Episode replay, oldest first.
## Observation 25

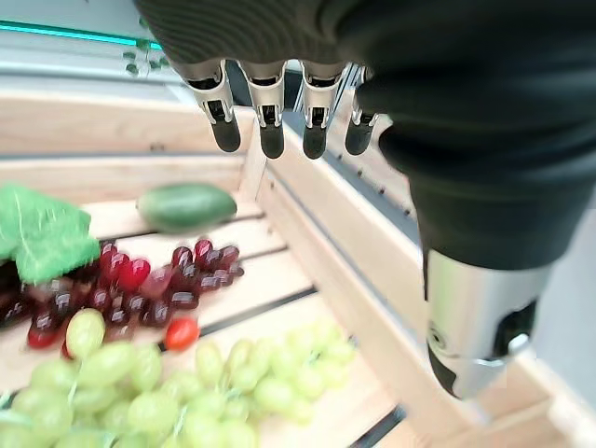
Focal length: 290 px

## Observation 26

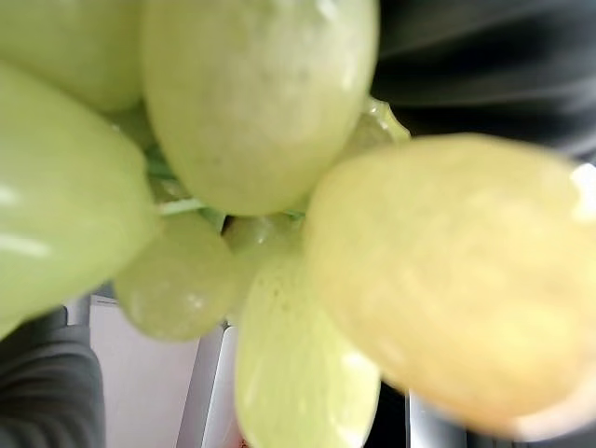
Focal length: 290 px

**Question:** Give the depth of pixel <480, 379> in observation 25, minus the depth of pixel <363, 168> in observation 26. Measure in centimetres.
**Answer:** 2.2

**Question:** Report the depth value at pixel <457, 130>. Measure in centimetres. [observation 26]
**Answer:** 6.2

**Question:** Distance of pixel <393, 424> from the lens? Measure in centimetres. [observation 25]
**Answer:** 25.9

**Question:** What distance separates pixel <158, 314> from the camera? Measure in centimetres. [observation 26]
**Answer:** 6.5

